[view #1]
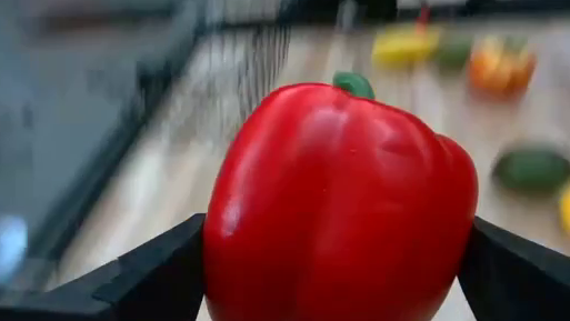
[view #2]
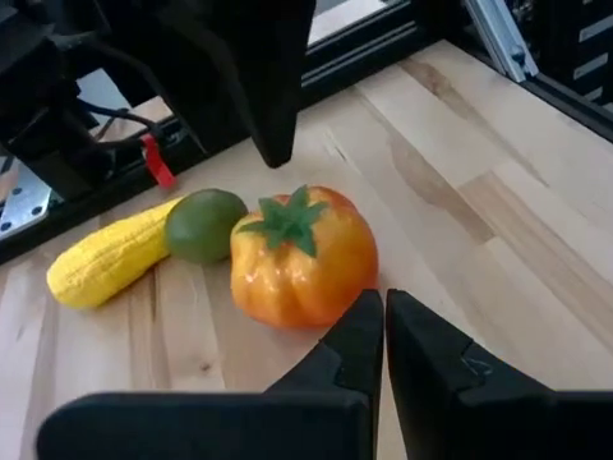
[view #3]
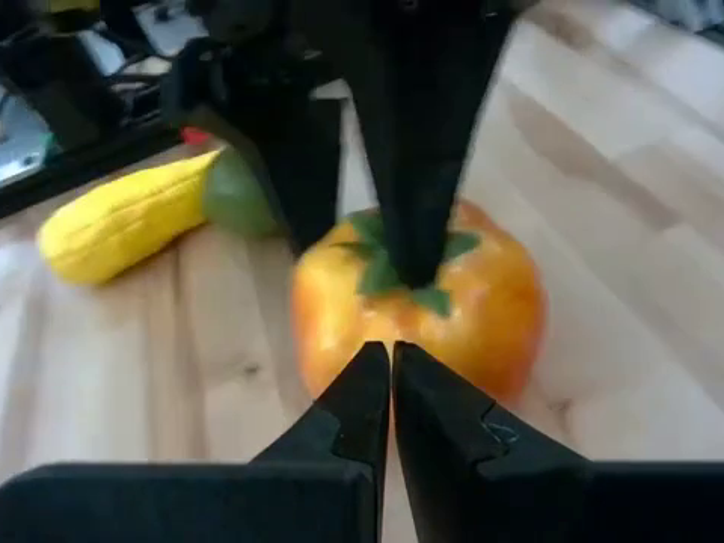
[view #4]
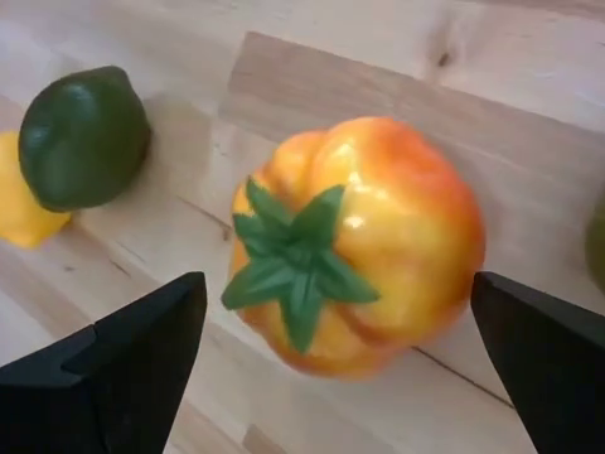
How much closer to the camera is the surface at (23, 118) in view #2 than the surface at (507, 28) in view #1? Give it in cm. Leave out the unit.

26.5

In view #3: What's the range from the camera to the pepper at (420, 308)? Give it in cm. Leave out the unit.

12.9

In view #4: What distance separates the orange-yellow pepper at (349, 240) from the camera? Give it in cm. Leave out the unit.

10.2

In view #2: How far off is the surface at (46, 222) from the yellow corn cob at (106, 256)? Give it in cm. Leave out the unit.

13.3

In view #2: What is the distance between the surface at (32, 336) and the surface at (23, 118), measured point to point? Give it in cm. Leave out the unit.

16.3

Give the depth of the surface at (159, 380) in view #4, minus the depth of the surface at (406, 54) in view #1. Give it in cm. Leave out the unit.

-47.8

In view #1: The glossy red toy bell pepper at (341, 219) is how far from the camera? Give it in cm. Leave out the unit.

8.2

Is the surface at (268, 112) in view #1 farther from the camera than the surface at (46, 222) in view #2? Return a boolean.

False

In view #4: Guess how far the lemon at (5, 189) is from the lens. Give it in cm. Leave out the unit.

22.4

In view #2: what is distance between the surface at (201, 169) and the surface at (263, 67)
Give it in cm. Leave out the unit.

23.9

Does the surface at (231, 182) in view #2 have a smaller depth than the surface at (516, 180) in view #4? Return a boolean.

False

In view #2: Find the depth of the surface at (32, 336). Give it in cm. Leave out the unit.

32.2

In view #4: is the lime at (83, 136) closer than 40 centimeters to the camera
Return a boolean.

True

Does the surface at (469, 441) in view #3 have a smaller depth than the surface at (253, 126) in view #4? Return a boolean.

True

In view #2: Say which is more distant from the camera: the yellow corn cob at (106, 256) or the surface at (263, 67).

yellow corn cob at (106, 256)

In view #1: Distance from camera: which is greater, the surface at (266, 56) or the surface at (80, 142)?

surface at (80, 142)

